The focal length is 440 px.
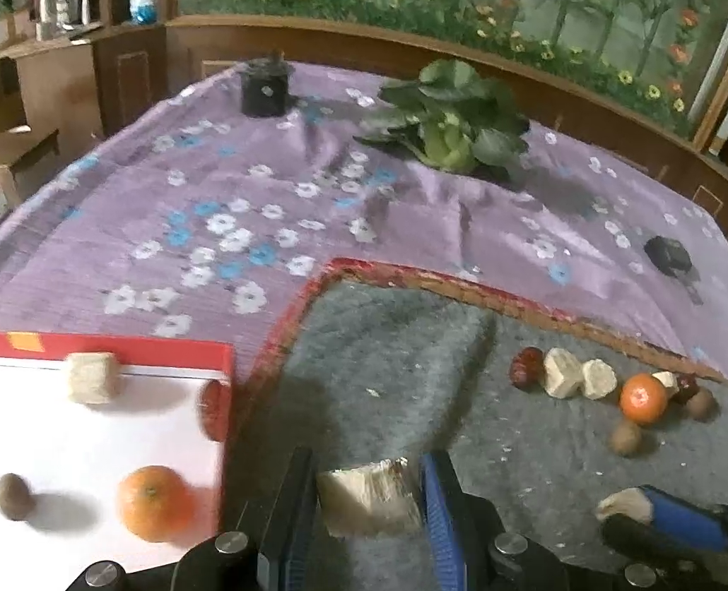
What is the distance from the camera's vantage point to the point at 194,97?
500mm

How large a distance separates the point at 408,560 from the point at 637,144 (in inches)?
58.17

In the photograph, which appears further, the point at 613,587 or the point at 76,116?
the point at 76,116

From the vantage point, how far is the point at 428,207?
0.39 meters

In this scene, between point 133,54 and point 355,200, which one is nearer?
point 355,200

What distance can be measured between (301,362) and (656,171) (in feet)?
4.89

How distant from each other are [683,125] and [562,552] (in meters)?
1.52

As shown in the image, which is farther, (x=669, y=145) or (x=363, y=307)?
(x=669, y=145)

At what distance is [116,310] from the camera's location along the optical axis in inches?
10.06

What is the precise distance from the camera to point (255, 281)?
0.947 ft

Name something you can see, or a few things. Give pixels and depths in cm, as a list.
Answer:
- pale cut chunk [368,496]: 10.2 cm
- red-rimmed tray [77,345]: 20.2 cm
- grey mat [374,379]: 24.0 cm

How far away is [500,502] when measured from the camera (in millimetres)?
196

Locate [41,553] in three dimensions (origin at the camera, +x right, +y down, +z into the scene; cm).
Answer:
(-14.9, 11.0, 13.1)

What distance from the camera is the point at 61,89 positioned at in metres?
1.12

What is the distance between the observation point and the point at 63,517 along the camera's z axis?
147 millimetres

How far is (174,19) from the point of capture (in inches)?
44.00

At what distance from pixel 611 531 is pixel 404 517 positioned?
0.403 ft

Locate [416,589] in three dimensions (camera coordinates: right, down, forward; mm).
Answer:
(23, 128, 158)
